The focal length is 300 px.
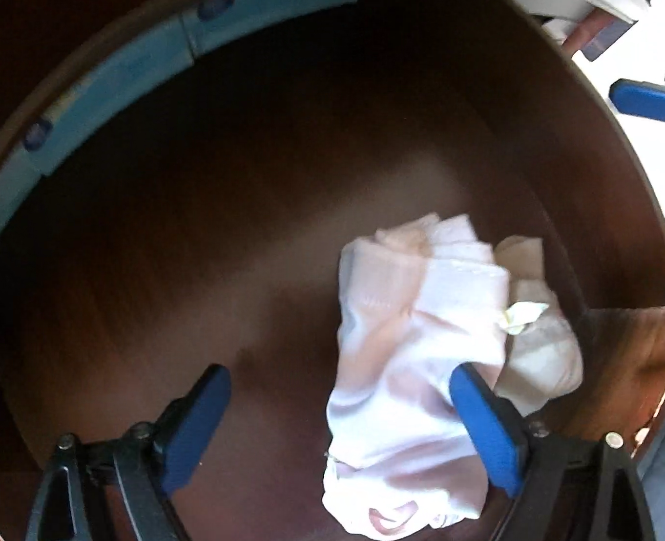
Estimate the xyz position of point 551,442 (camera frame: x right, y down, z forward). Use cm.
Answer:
(6.1, 4.7, 5.6)

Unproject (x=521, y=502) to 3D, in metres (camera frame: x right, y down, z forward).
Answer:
(0.039, 0.048, 0.039)

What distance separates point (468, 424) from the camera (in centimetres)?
8.8

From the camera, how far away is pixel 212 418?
96mm

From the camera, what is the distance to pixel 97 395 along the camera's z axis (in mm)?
110

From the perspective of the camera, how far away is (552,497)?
1.44 inches

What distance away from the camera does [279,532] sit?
107 millimetres

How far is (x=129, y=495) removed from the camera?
0.038m

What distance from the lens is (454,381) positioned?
0.332 feet

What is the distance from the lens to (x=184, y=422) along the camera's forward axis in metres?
0.074

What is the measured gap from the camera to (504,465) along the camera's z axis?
58mm

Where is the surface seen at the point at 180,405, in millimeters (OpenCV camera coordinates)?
(-50, 43, 82)
